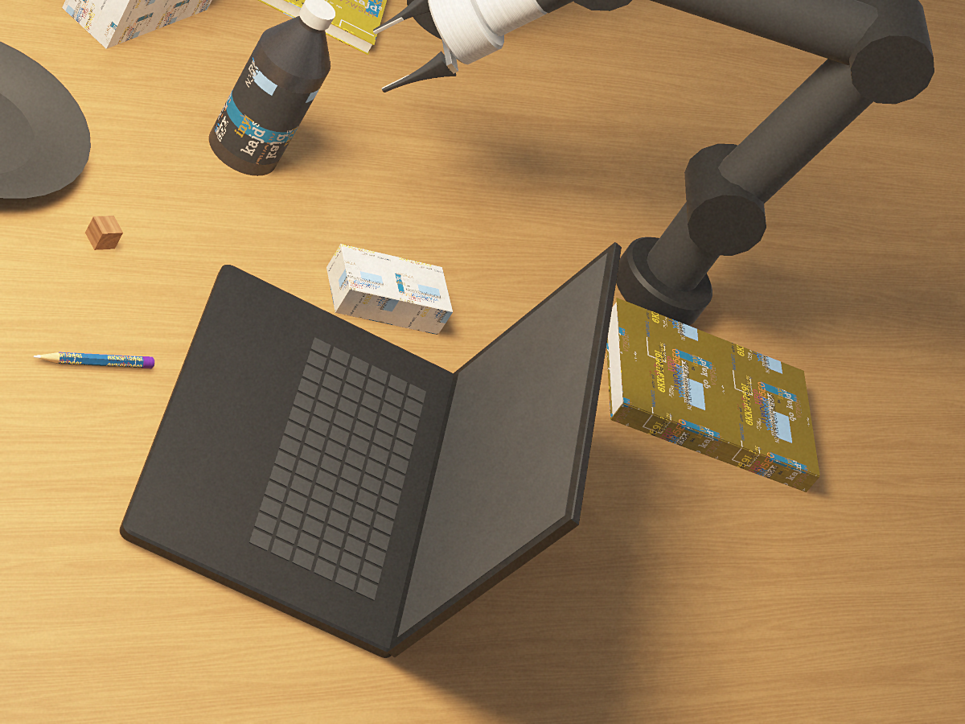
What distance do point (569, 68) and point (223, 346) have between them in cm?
74.3

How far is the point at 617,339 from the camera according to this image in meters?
2.161

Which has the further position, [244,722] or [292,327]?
[292,327]

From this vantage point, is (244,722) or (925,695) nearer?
(244,722)

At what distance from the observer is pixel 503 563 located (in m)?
1.683

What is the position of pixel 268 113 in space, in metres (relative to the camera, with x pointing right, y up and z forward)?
(-0.196, 0.228, 2.043)

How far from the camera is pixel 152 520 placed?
172.8cm

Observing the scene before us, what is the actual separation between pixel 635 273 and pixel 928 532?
389mm

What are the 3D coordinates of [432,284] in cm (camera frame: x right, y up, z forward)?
(-4.6, 7.2, 205.7)

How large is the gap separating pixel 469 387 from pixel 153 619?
41.0 centimetres

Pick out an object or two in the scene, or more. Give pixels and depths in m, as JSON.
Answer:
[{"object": "laptop", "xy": [371, 457], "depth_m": 1.891}, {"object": "pencil", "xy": [99, 359], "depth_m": 1.824}]

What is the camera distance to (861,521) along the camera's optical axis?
217.9 cm

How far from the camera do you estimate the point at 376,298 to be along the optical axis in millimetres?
2012

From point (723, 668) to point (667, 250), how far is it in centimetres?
46.9

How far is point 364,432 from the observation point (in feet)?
6.262

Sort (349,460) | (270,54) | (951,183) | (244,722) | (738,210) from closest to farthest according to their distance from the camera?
(244,722) < (349,460) < (270,54) < (738,210) < (951,183)

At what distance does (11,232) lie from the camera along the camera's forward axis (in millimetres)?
1889

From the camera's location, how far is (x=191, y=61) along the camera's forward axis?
2.171 metres
